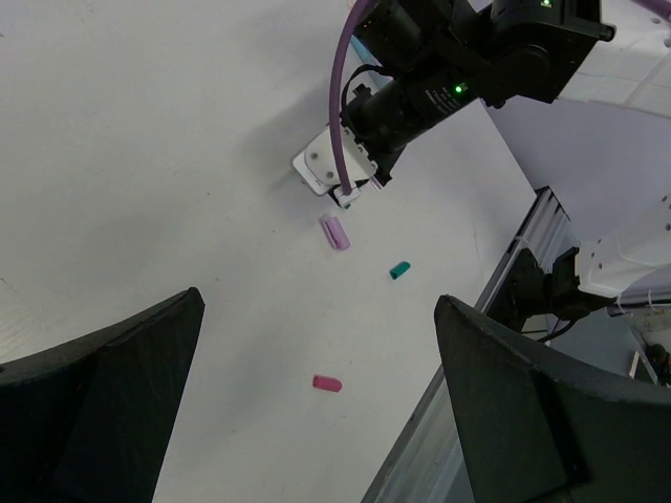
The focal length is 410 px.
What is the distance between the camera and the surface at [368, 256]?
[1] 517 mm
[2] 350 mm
1
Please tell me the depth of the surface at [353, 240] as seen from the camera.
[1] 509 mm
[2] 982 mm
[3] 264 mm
1
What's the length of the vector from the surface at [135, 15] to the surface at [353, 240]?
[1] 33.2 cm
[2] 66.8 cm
1
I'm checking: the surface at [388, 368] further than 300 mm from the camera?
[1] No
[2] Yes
2
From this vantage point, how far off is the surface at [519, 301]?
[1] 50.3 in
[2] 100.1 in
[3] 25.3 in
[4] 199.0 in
3
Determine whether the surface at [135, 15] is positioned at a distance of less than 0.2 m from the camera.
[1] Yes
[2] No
2
